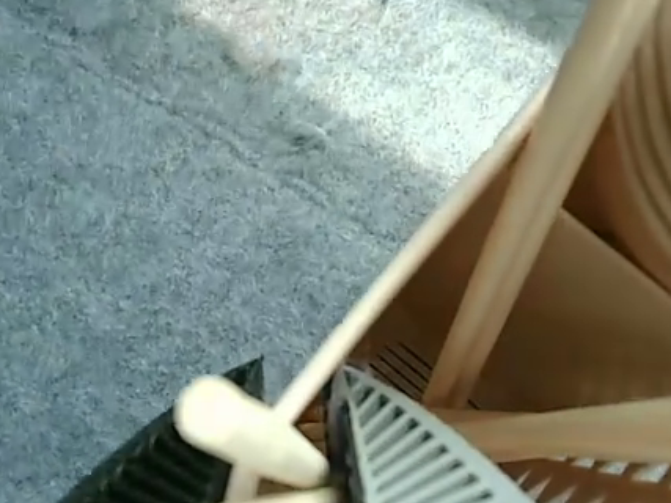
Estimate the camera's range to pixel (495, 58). Roughly 29.2 centimetres from the viewpoint.
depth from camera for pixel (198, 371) I'd estimate 26.9 centimetres.
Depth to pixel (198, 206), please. I'd say 28.3 centimetres.
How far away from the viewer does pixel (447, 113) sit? It's roughly 28.8 centimetres from the lens.
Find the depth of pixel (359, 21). I'd estimate 29.8 centimetres.
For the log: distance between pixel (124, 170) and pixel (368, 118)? Close to 10.1 centimetres.
